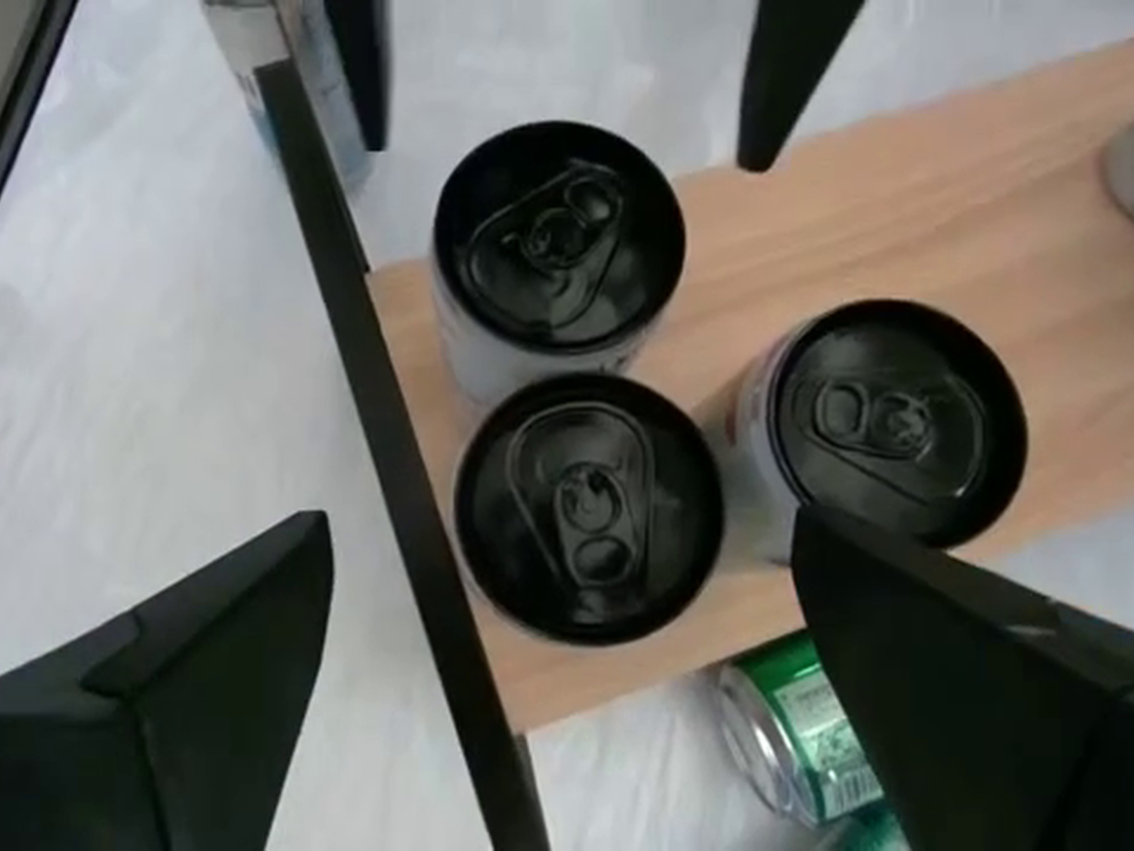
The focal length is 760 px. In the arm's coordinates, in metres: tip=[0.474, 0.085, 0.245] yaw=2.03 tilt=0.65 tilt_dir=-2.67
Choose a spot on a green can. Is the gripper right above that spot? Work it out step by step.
Green can: at (813, 719)
Where the gripper would land: (539, 580)
Error right in the picture ≈ 0.108 m
Error up in the picture ≈ -0.036 m
Picture right, in the arm's axes = (cos(yaw), sin(yaw)) = (cos(2.03), sin(2.03)) = (-0.443, 0.896)
Picture up, in the arm's axes = (-sin(yaw), cos(yaw)) = (-0.896, -0.443)
Move = error right × picture right + error up × picture up = 0.108 × (-0.443, 0.896) + (-0.036) × (-0.896, -0.443) = (-0.016, 0.113) m
Target = tip + move = (0.474, 0.085) + (-0.016, 0.113) = (0.458, 0.198) m
Length of the move = √((-0.016)² + 0.113²) = 0.114 m
Lined up (within 0.02 m)? 0.114 ≥ 0.02, so no
